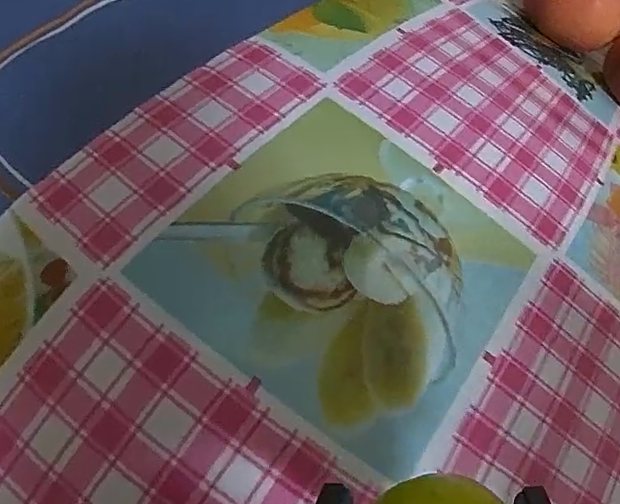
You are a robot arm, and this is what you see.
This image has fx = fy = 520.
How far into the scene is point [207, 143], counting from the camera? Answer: roughly 0.187 m
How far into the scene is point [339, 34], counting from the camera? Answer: roughly 0.234 m
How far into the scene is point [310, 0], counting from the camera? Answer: roughly 0.247 m
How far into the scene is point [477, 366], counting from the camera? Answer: roughly 0.164 m
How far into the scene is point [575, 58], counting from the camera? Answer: roughly 0.295 m
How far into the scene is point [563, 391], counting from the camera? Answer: roughly 0.166 m
